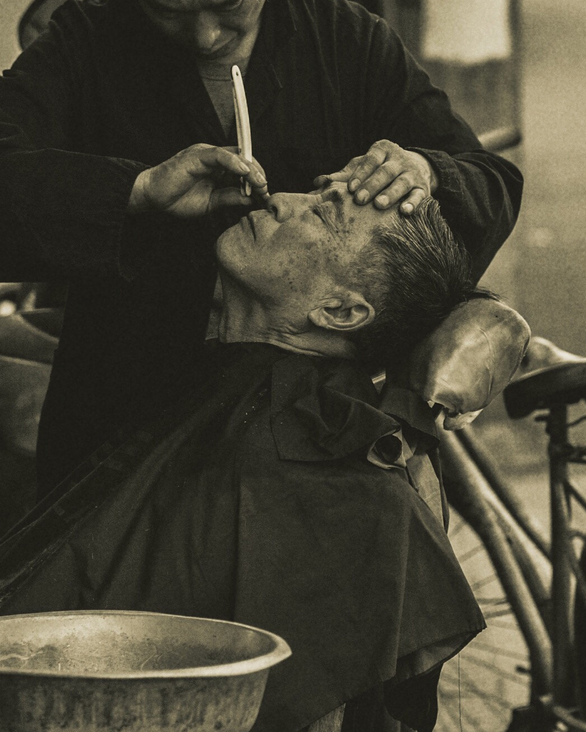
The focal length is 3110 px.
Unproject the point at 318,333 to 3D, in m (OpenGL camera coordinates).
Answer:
(0.04, 0.05, -5.18)

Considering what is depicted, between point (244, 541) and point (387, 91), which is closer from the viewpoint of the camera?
point (244, 541)

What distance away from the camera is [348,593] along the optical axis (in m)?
4.56

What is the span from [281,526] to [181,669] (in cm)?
73

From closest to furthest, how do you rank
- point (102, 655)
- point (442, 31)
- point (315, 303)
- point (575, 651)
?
point (102, 655) → point (315, 303) → point (575, 651) → point (442, 31)

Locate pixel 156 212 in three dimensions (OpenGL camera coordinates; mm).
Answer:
(-211, 238, -4822)

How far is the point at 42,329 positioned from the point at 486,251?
236cm

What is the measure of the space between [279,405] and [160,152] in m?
0.71

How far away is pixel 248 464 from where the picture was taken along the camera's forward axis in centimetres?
476

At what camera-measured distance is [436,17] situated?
12731 millimetres

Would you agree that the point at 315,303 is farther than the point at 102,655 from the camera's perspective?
Yes

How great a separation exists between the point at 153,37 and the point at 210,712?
78.6 inches

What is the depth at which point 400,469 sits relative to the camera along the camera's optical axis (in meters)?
4.79

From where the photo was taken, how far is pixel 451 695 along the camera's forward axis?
336 inches

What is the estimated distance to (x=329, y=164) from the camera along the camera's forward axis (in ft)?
18.2

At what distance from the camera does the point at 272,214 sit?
5032mm

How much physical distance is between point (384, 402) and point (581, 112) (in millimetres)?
28275

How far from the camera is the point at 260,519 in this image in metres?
4.65

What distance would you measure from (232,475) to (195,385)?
18.7 inches

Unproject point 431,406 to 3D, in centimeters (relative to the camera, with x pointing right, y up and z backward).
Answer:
(22, -6, -488)

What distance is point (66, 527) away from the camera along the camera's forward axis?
4942 mm

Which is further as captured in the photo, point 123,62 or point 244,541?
point 123,62

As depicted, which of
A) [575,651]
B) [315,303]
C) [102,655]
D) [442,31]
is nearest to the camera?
[102,655]
